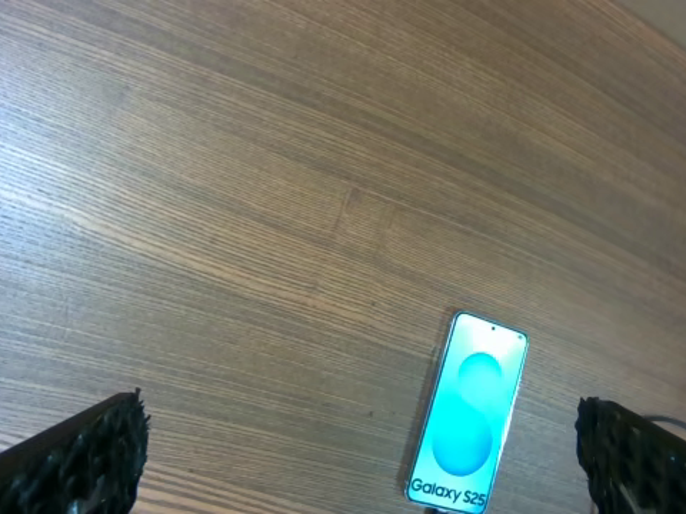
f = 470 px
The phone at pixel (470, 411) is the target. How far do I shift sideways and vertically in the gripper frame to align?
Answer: 77 millimetres right, 192 millimetres down.
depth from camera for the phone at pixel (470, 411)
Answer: ~358 millimetres.
